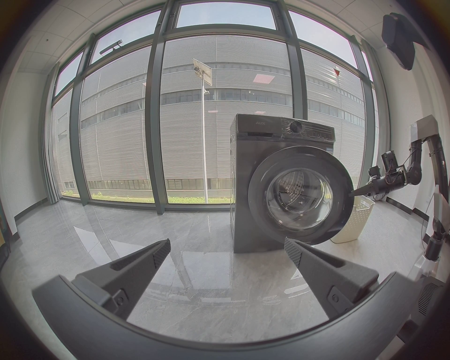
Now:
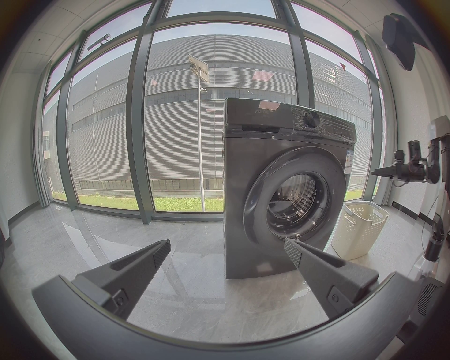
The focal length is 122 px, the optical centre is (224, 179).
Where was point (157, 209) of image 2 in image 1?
[169, 201]
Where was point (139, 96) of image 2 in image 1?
[156, 100]
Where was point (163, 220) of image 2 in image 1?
[176, 210]
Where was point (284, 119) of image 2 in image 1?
[276, 127]
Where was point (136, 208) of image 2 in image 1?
[150, 201]
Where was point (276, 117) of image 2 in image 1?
[270, 126]
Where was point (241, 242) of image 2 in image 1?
[246, 217]
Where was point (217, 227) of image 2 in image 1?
[224, 216]
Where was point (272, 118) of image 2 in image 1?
[267, 127]
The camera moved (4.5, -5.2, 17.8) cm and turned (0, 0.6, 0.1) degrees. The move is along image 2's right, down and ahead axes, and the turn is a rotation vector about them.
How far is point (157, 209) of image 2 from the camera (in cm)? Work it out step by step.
Match in image 1: (169, 201)
Lens distortion: too large to triangulate
Depth ≈ 111.6 cm
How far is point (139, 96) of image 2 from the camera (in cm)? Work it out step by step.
Match in image 1: (156, 100)
Lens distortion: too large to triangulate
Depth ≈ 76.2 cm
